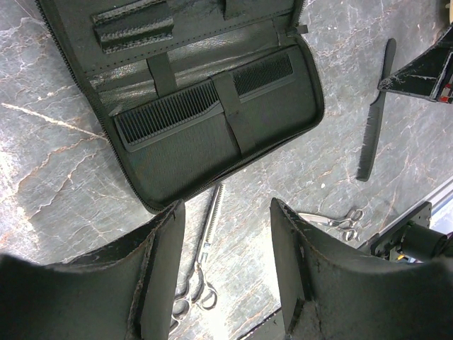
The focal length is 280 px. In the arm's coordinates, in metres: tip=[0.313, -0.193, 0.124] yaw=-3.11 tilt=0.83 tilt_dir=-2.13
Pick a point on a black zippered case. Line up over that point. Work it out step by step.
Black zippered case: at (197, 86)
Where the gripper would land: (164, 170)
Offset right in the image: about 0.032 m
Offset up in the image: about 0.070 m
Image right, in the arm's axes = (cos(yaw), sin(yaw)) = (cos(-3.11), sin(-3.11)) = (-1.000, -0.032)
Image up, in the arm's axes = (-sin(yaw), cos(yaw)) = (0.032, -1.000)
Move = offset right * image right + offset up * image up = 0.032 * (-1.000, -0.032) + 0.070 * (0.032, -1.000) = (-0.030, -0.071) m
Goal = tip + move = (0.313, -0.193) + (-0.030, -0.071) = (0.283, -0.264) m
Length of the move = sqrt((-0.030)^2 + (-0.071)^2) = 0.077 m
Lined up before moving (within 0.02 m)? 0.077 >= 0.02, so no
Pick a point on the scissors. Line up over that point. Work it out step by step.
Scissors: at (186, 300)
Where the gripper would land: (164, 170)
Offset right in the image: about 0.019 m
Offset up in the image: about -0.148 m
Image right, in the arm's axes = (cos(yaw), sin(yaw)) = (cos(-3.11), sin(-3.11)) = (-1.000, -0.032)
Image up, in the arm's axes = (-sin(yaw), cos(yaw)) = (0.032, -1.000)
Move = offset right * image right + offset up * image up = 0.019 * (-1.000, -0.032) + (-0.148) * (0.032, -1.000) = (-0.024, 0.147) m
Goal = tip + move = (0.313, -0.193) + (-0.024, 0.147) = (0.289, -0.046) m
Length of the move = sqrt((-0.024)^2 + 0.147^2) = 0.149 m
Lined up before moving (within 0.02 m)? 0.149 >= 0.02, so no
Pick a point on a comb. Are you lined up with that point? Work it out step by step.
Comb: at (376, 108)
Where the gripper would land: (164, 170)
Offset right in the image: about 0.325 m
Offset up in the image: about 0.052 m
Image right, in the arm's axes = (cos(yaw), sin(yaw)) = (cos(-3.11), sin(-3.11)) = (-1.000, -0.032)
Image up, in the arm's axes = (-sin(yaw), cos(yaw)) = (0.032, -1.000)
Move = offset right * image right + offset up * image up = 0.325 * (-1.000, -0.032) + 0.052 * (0.032, -1.000) = (-0.323, -0.062) m
Goal = tip + move = (0.313, -0.193) + (-0.323, -0.062) = (-0.010, -0.255) m
Length of the move = sqrt((-0.323)^2 + (-0.062)^2) = 0.329 m
Lined up (within 0.02 m)? 0.329 >= 0.02, so no
